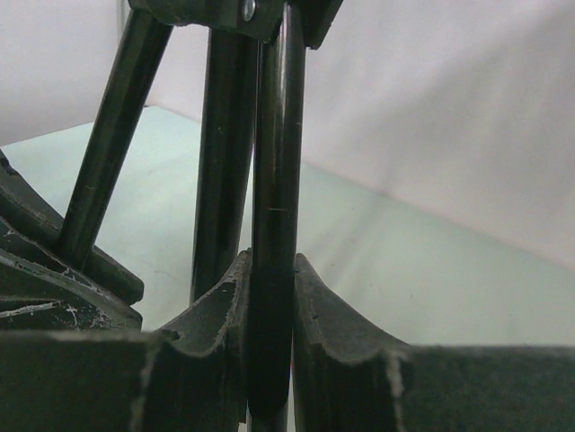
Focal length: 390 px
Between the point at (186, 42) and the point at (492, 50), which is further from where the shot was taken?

The point at (186, 42) is more distant.

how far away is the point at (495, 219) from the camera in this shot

Roughly 63.4 cm from the viewpoint.

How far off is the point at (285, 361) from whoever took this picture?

Its depth is about 10.9 cm.

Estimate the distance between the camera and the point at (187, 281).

Looks like 42.1 cm.

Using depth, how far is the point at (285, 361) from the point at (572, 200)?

It's about 63.1 cm.

